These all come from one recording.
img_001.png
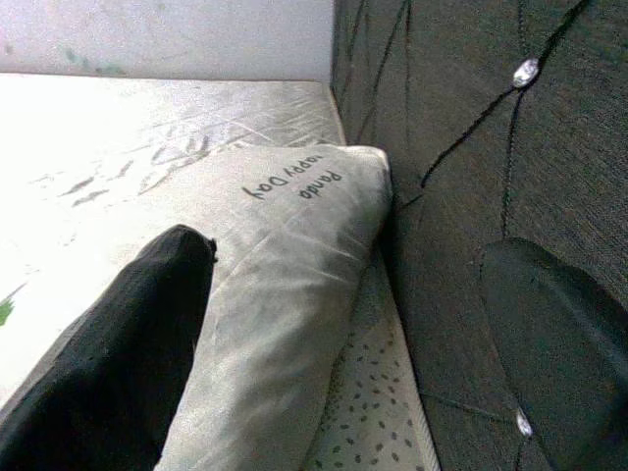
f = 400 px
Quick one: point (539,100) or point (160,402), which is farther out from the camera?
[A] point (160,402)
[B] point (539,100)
[B]
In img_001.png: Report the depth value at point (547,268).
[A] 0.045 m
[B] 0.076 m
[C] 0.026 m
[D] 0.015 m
[B]
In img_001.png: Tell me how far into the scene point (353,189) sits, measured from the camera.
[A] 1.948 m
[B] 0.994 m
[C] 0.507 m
[C]
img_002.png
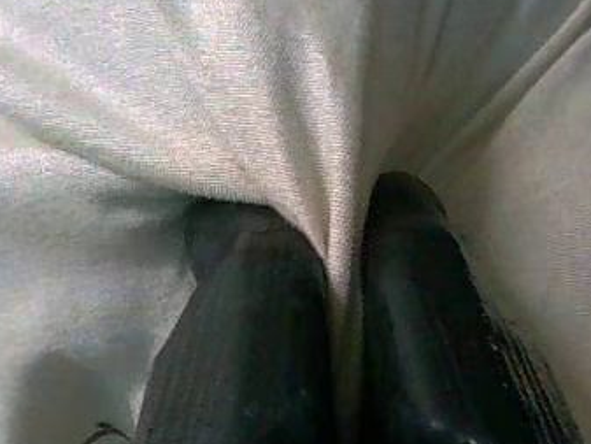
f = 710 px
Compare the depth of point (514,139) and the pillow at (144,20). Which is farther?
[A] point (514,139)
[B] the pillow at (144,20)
[A]
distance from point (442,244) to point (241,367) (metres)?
0.024 m
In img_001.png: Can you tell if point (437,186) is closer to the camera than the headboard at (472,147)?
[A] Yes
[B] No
[B]
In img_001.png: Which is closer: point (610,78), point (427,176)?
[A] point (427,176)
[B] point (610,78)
[B]
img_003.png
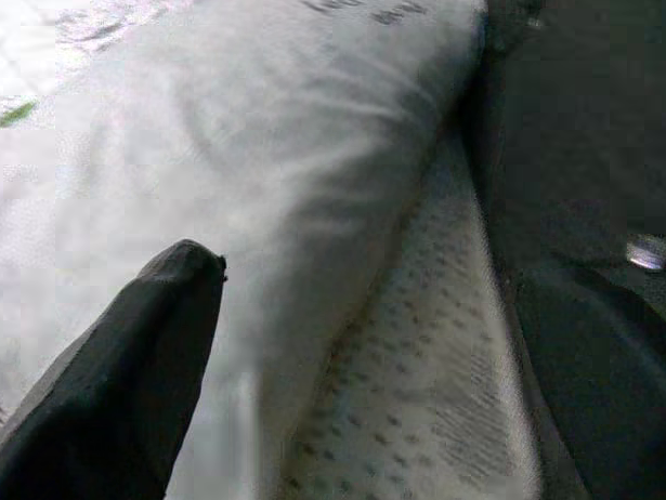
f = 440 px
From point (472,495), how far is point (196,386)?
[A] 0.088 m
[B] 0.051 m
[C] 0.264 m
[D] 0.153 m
[C]
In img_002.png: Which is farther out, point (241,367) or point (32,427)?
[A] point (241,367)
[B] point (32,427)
[B]
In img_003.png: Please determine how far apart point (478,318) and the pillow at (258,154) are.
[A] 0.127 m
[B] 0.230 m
[B]
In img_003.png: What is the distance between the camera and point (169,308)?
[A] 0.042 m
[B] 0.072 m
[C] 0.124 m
[B]
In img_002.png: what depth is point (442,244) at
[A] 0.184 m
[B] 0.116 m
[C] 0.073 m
[C]
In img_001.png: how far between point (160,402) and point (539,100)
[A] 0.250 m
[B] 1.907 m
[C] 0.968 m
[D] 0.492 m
[A]
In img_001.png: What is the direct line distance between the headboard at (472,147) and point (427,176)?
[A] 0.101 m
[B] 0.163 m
[A]
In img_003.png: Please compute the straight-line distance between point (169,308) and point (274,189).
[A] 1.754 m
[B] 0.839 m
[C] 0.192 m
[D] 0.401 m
[C]
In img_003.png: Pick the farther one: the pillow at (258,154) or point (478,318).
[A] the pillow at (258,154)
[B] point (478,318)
[B]
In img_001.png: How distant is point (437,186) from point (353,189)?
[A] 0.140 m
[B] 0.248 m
[A]
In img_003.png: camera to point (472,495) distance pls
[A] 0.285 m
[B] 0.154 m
[A]
